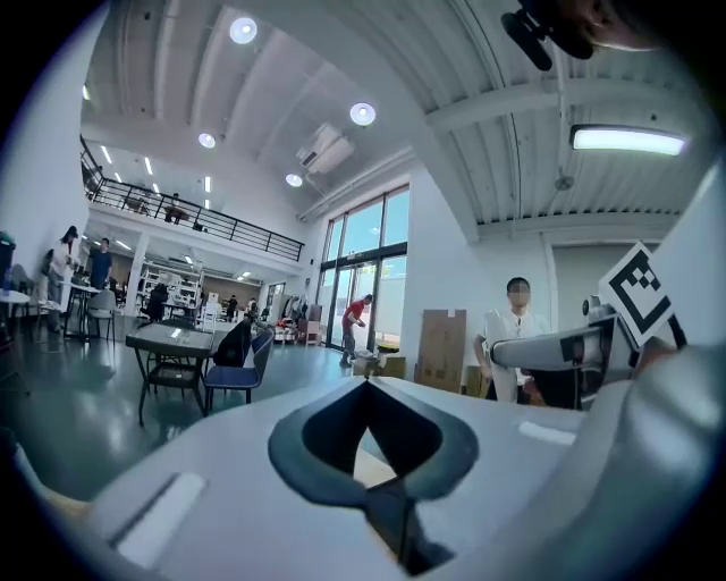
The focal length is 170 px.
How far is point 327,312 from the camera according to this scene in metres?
4.801

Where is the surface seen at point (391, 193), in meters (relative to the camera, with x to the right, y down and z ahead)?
(0.687, -2.556, 3.992)

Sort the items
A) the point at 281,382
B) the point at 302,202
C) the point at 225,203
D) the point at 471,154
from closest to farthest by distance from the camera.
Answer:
the point at 471,154
the point at 281,382
the point at 225,203
the point at 302,202

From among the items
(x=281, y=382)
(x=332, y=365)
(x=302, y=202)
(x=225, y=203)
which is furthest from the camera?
(x=302, y=202)

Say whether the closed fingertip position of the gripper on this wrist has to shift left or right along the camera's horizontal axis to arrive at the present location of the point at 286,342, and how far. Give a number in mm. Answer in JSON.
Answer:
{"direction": "left", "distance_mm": 2081}

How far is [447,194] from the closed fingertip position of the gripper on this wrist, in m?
1.915

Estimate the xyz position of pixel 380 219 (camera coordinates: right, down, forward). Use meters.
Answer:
(0.395, -1.873, 4.132)

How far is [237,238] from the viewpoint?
14.501 feet

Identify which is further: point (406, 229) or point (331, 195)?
point (331, 195)

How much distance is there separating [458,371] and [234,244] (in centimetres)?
602.1

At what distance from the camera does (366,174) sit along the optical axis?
3797 millimetres

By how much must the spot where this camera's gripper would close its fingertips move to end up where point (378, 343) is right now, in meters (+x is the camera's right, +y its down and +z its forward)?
(0.279, 1.020, 3.492)

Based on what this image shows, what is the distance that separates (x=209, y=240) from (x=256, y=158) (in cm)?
306.1

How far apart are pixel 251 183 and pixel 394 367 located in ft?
21.649

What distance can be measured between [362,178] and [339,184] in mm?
1031

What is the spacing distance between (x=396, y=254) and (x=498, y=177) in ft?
7.991

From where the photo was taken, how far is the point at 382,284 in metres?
3.808

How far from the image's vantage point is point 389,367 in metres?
2.433

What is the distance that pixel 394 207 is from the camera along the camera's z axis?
12.887 feet

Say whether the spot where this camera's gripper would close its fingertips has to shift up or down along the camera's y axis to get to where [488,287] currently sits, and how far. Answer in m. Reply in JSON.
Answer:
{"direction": "up", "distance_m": 0.136}

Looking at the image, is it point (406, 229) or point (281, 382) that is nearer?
point (281, 382)

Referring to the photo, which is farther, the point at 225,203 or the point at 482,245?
the point at 225,203

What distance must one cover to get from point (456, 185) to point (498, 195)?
770 millimetres

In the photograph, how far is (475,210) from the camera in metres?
1.950

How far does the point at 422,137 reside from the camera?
944 mm

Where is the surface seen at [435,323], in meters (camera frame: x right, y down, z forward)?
(1.005, 0.439, 2.344)

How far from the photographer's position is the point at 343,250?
4894 mm
